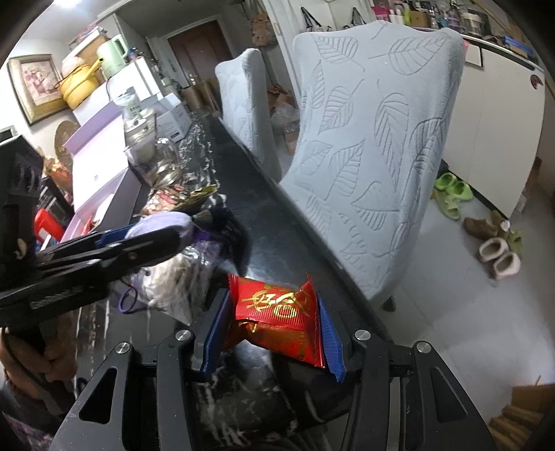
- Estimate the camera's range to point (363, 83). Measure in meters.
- Its depth is about 0.310 meters.
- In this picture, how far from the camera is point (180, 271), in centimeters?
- Estimated at 17.6 centimeters.
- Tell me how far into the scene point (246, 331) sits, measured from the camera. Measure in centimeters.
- Approximately 10.1 centimeters.
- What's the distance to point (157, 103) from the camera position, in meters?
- It's about 0.475 meters away.
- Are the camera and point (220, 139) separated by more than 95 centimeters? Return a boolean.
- false
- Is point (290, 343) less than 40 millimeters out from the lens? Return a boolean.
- false
